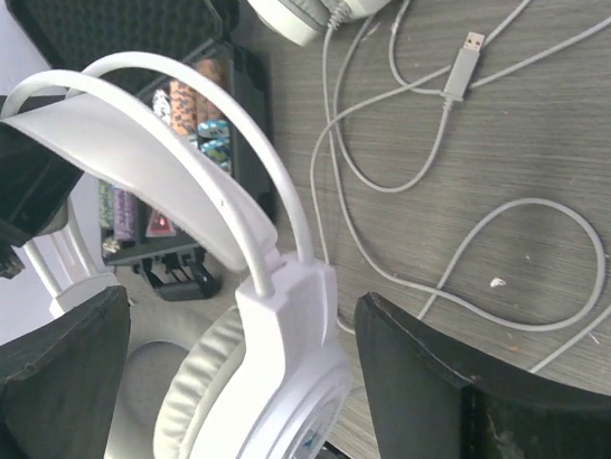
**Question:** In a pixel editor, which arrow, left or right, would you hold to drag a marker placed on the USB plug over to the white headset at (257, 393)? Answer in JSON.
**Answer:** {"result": "left"}

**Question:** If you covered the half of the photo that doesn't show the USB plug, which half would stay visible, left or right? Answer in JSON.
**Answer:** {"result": "right"}

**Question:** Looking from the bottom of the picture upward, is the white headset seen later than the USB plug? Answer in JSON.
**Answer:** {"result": "no"}

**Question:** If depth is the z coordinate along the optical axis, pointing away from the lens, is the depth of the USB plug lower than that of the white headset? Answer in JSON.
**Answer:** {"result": "no"}

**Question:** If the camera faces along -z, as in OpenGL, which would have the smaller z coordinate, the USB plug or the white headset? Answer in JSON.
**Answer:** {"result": "the USB plug"}

